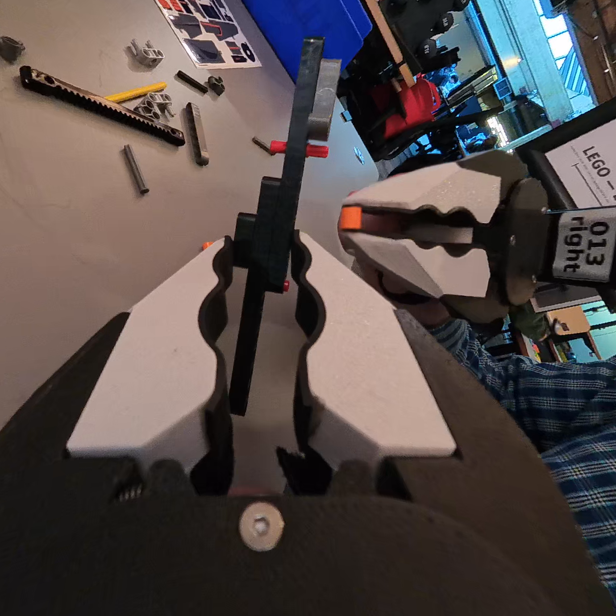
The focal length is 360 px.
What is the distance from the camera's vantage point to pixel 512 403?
16.78 inches

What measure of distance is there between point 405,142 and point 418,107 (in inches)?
13.46

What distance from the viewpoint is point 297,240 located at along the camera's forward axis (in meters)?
0.12

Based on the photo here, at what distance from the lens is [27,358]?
13.2cm

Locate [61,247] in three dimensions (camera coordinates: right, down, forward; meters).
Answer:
(-0.116, -0.029, 0.154)

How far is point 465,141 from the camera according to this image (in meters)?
5.09

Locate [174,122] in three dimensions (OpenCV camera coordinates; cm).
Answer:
(-10.0, -14.0, 24.6)

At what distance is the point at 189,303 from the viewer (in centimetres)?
9.3

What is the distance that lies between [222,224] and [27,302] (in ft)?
0.48

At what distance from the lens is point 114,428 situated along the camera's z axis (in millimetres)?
64

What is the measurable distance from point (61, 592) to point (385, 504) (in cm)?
4.3

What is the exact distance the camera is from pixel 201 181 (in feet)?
0.83

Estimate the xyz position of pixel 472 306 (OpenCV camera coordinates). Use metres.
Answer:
(0.084, -0.002, 0.200)

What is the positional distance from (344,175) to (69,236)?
449 mm

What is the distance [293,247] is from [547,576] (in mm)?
96

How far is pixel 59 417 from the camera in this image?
0.06 metres

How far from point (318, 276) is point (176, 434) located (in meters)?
0.06

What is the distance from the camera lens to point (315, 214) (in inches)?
15.80
